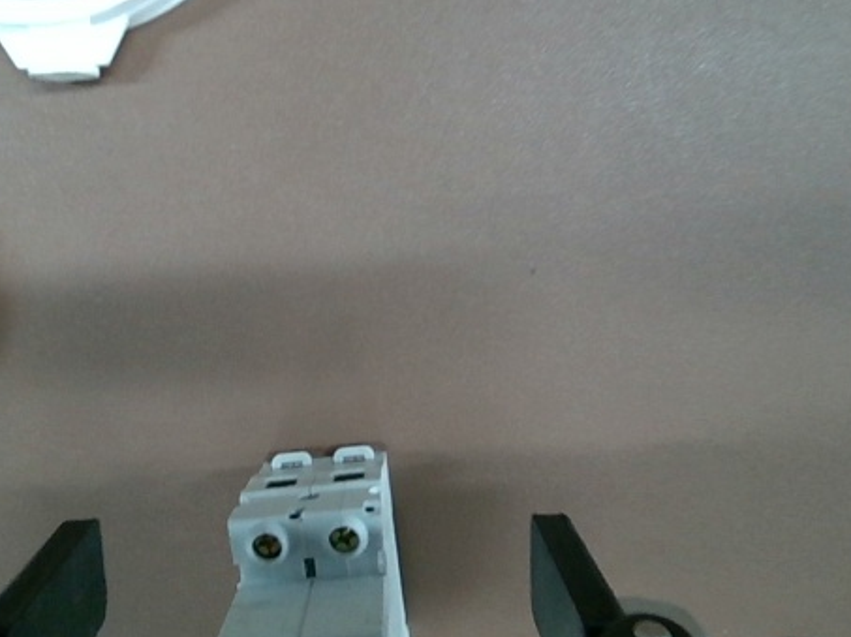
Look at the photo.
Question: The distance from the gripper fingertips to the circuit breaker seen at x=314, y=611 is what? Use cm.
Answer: approx 1.7 centimeters

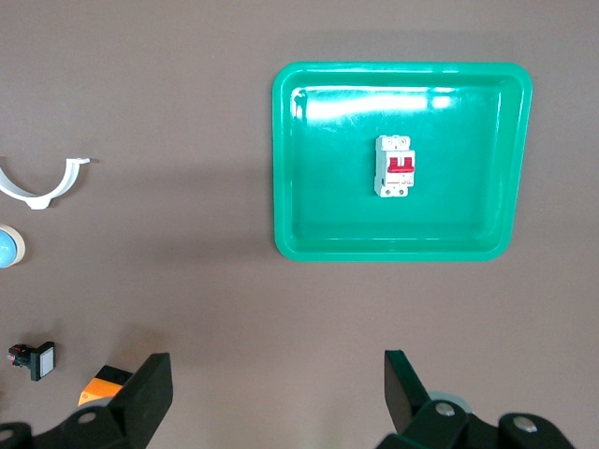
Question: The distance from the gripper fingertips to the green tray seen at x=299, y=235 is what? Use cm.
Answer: approx 37.0 centimeters

